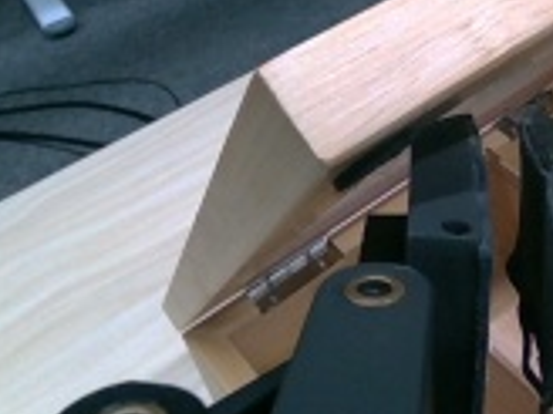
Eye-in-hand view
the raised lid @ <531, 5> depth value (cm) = 8.8
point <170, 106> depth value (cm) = 150.8
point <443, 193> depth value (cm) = 8.3
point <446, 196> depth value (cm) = 8.3
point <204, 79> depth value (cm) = 154.9
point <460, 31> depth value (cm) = 8.7
